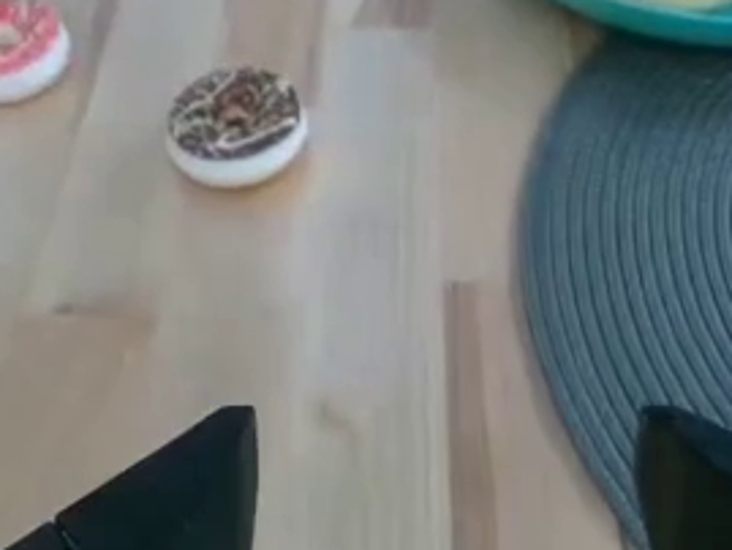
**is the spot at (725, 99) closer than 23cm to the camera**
Nope

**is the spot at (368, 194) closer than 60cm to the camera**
Yep

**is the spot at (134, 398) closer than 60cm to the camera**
Yep

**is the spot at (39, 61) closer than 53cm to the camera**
Yep

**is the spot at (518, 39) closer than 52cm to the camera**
Yep

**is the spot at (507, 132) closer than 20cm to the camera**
Nope

